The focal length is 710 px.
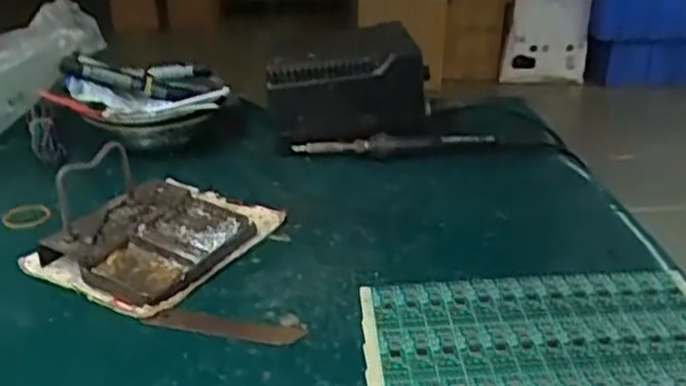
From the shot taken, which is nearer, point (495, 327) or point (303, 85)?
point (495, 327)

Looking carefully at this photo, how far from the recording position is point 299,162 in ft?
2.130

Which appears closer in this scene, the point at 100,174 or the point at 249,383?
the point at 249,383

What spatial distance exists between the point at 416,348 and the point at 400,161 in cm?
32.8

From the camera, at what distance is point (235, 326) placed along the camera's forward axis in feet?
1.427

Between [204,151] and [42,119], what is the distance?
0.172 m

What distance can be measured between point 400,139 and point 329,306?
239 millimetres

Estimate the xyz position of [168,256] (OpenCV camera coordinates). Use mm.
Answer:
(-118, 43, 483)

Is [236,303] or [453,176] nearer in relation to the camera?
[236,303]

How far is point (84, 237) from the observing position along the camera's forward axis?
0.477m

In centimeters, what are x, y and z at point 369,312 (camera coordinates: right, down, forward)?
(1.3, 5.9, 34.8)

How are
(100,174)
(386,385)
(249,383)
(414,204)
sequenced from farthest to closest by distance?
1. (100,174)
2. (414,204)
3. (249,383)
4. (386,385)

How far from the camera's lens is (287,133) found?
0.654 m

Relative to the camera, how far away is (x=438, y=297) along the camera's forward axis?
0.354 meters

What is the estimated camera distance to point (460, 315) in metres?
0.343

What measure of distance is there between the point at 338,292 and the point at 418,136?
0.236 metres

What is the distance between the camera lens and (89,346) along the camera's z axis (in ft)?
1.352

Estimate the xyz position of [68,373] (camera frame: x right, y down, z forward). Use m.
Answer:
(-0.151, 0.100, 0.394)

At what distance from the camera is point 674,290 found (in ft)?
1.161

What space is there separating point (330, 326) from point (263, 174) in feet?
0.713

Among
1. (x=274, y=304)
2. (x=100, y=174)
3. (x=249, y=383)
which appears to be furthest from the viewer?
(x=100, y=174)

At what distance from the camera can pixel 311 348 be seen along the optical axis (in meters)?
0.415

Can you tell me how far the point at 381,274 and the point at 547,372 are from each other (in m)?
0.186
